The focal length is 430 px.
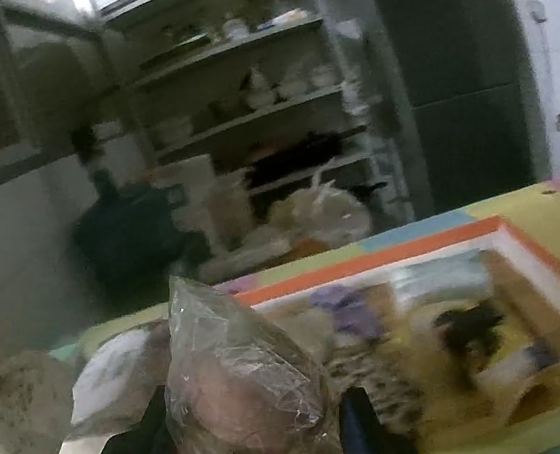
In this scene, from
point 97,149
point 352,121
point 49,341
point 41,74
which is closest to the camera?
point 49,341

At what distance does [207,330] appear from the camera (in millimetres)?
101

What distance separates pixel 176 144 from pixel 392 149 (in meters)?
1.08

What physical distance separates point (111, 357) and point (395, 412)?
213mm

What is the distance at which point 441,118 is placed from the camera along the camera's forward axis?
1811 millimetres

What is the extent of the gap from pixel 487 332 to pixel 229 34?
215.3 cm

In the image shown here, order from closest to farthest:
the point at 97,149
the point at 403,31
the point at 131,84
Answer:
the point at 97,149, the point at 403,31, the point at 131,84

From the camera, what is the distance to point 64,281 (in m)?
0.94

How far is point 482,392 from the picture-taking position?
213mm

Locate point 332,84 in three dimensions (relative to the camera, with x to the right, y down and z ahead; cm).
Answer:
(24.7, -67.5, 195.0)

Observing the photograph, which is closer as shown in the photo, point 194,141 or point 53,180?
point 53,180

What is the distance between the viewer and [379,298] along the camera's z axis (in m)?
0.34

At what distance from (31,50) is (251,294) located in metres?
1.50

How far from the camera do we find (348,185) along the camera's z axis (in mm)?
2136

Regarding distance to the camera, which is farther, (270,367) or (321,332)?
(321,332)

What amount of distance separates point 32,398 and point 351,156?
78.98 inches

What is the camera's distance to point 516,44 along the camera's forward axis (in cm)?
173.4

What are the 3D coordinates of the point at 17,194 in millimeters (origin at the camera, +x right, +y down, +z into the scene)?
(-601, -93, 861)

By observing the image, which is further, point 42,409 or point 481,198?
point 481,198

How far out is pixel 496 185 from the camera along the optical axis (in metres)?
1.95

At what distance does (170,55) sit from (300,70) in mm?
619

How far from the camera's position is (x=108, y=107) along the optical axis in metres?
1.90

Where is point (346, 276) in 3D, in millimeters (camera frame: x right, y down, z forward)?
(59, 44, 377)
